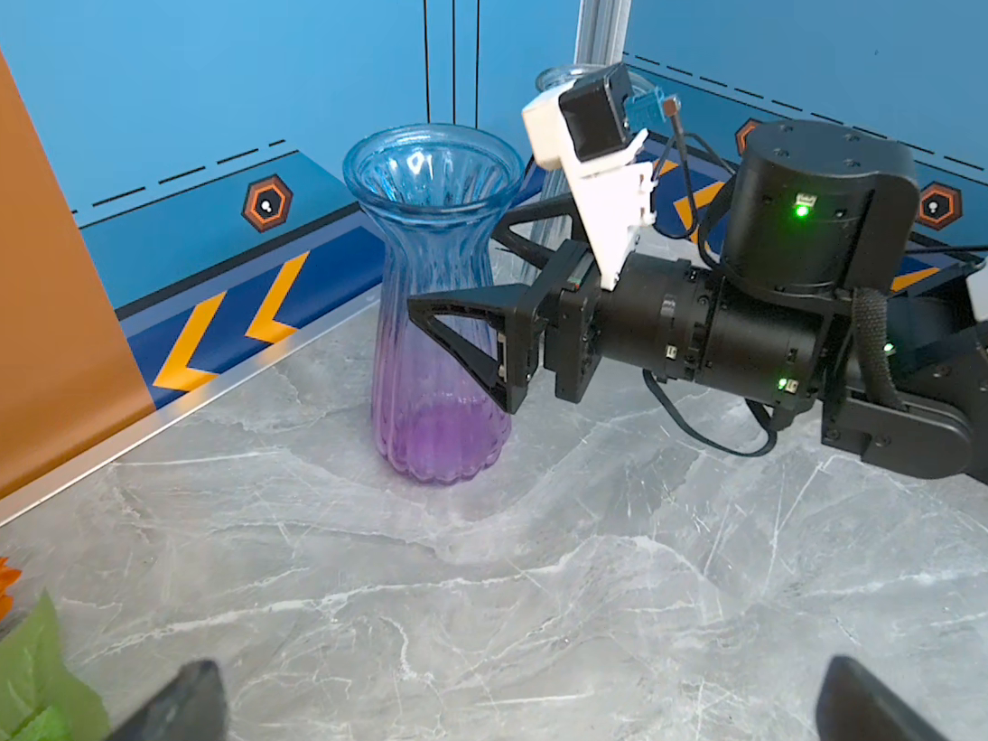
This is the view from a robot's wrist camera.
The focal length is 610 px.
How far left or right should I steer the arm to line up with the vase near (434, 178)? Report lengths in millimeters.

left by 49 millimeters

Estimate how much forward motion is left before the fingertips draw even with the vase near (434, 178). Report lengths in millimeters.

308 millimeters

